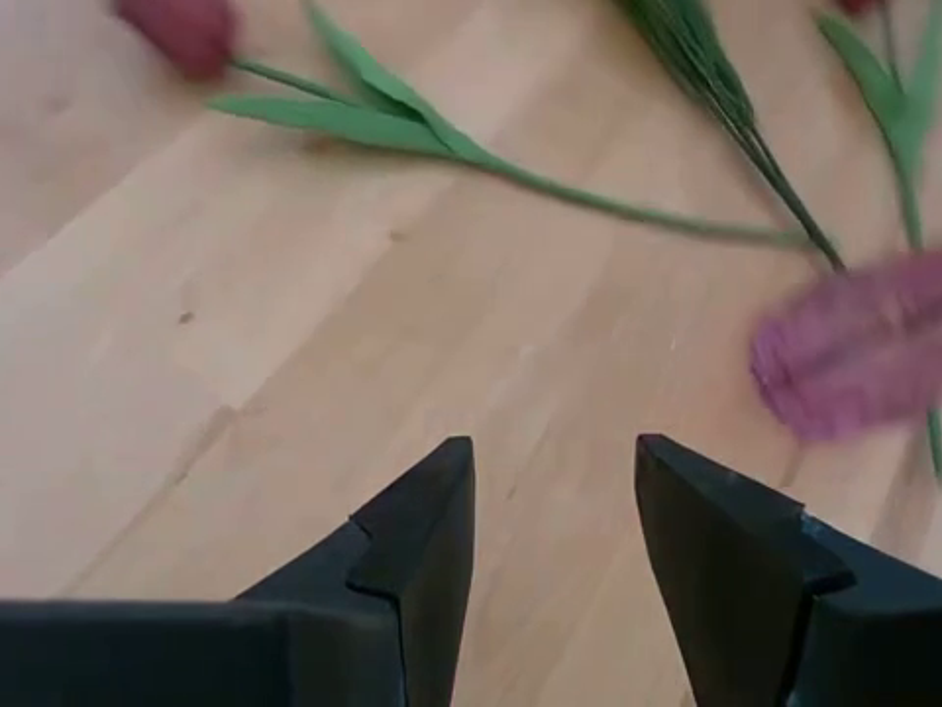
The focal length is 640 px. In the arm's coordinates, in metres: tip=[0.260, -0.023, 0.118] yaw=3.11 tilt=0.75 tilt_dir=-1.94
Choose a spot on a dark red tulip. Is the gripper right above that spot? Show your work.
Dark red tulip: at (187, 28)
Going straight down, the gripper lands at: (413, 537)
Gap right in the image ≈ -0.101 m
Gap up in the image ≈ 0.186 m
Image right, in the arm's axes = (cos(yaw), sin(yaw)) = (cos(3.11), sin(3.11)) = (-1.000, 0.032)
Image up, in the arm's axes = (-sin(yaw), cos(yaw)) = (-0.032, -1.000)
Move = gap right × image right + gap up × image up = -0.101 × (-1.000, 0.032) + 0.186 × (-0.032, -1.000) = (0.095, -0.189) m
Target = tip + move = (0.260, -0.023) + (0.095, -0.189) = (0.355, -0.212) m
Distance to move = √(0.095² + (-0.189)²) = 0.212 m
Lined up (within 0.02 m)? 0.212 ≥ 0.02, so no
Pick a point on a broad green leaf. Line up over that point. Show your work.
Broad green leaf: at (366, 126)
Going straight down, the gripper lands at: (413, 537)
Gap right in the image ≈ -0.029 m
Gap up in the image ≈ 0.165 m
Image right, in the arm's axes = (cos(yaw), sin(yaw)) = (cos(3.11), sin(3.11)) = (-1.000, 0.032)
Image up, in the arm's axes = (-sin(yaw), cos(yaw)) = (-0.032, -1.000)
Move = gap right × image right + gap up × image up = -0.029 × (-1.000, 0.032) + 0.165 × (-0.032, -1.000) = (0.024, -0.166) m
Target = tip + move = (0.260, -0.023) + (0.024, -0.166) = (0.284, -0.189) m
Distance to move = √(0.024² + (-0.166)²) = 0.168 m
Lined up before the move (within 0.02 m)? 0.168 ≥ 0.02, so no
